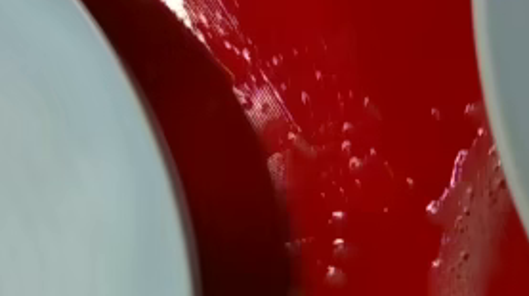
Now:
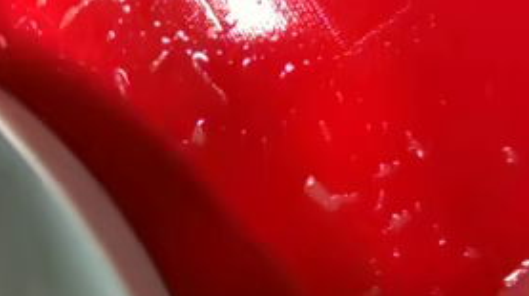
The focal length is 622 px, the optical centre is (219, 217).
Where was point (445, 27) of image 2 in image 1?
[391, 26]
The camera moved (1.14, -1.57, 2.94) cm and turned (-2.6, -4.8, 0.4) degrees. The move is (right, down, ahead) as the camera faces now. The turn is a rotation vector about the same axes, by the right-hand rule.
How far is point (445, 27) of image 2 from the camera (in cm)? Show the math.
Same point in image 1: (391, 26)
Lens distortion: small
Without the rotation = (391, 26) rotated by (2.6, 4.8, -0.4) degrees = (450, -13)
Parallax in y = -13 - 27 = -40 px
Pixels from centre = -13 - 217 = -230 px
Depth = (focal length * move down - pixels from centre * move ahead) / parallax = (622 * (-1.57) - (-230) * 2.94) / (-40) = (-976.54 - (-676.2)) / (-40) = -300.34 / (-40) = 7.5 cm
